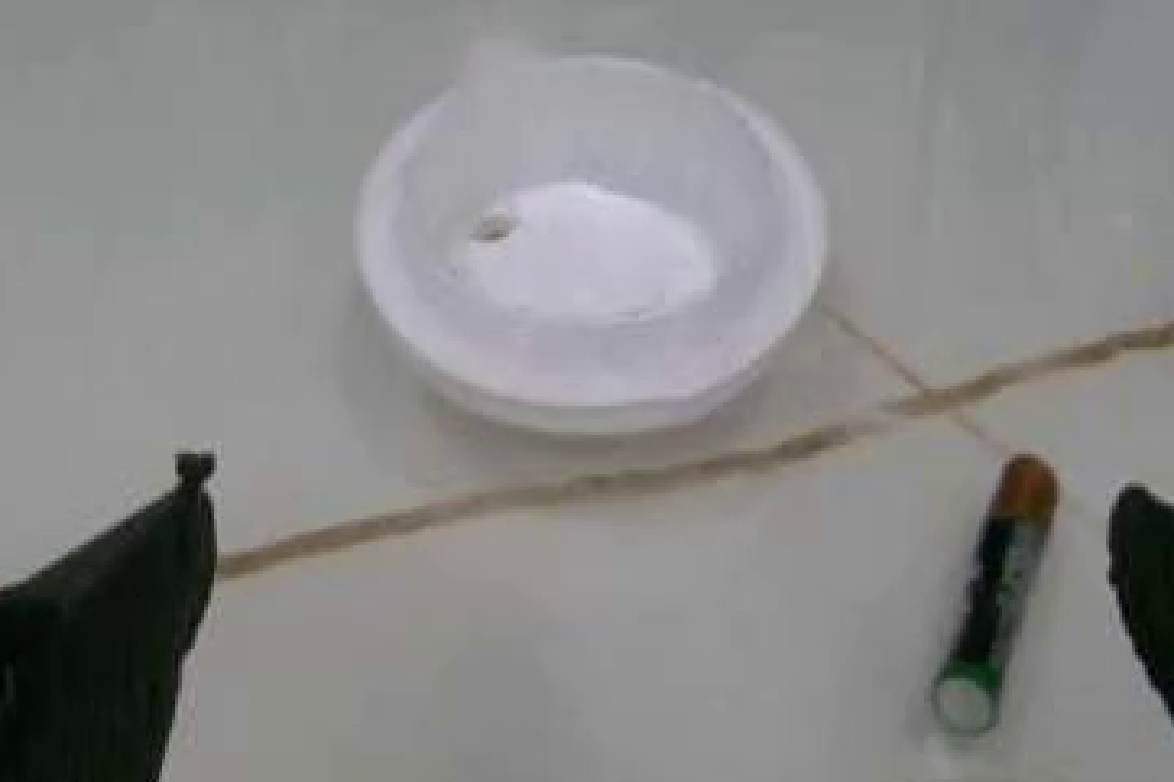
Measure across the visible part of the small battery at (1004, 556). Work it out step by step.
Real size ≈ 4.7 cm
Opposite edges: (954, 735), (1034, 454)
Apparent size = √((1034 - 954)² + (735 - 454)²) = 292 px
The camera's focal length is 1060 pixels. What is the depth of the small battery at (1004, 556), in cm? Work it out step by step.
Distance = focal length · real size / apparent size = 1060 · 4.7 / 292 = 17.1 cm
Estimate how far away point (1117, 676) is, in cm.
17.0
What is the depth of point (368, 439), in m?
0.211
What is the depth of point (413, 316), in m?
0.208
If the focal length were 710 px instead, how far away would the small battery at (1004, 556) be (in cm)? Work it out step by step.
Distance = focal length · real size / apparent size = 710 · 4.7 / 292 = 11.4 cm
